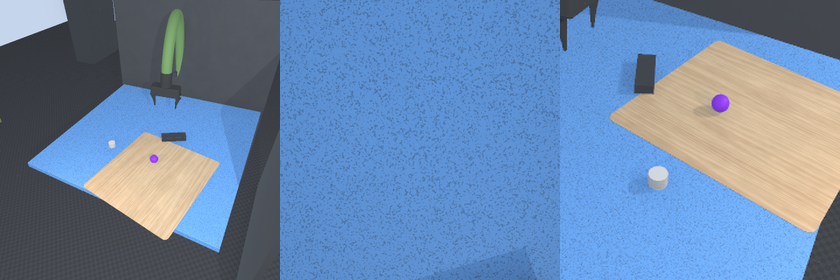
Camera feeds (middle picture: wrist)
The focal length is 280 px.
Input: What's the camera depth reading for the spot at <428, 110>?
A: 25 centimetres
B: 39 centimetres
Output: A
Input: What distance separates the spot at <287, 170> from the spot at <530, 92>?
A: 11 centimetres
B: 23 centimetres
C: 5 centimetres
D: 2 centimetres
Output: B
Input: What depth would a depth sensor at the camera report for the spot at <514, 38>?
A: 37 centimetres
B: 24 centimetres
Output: B
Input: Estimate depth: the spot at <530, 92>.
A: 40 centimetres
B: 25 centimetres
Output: B
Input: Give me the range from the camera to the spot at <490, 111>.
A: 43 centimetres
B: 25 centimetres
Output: B
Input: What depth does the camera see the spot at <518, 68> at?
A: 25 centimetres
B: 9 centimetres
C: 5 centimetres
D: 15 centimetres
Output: A
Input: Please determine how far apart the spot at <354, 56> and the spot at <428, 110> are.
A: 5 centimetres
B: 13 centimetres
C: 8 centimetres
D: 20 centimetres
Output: C
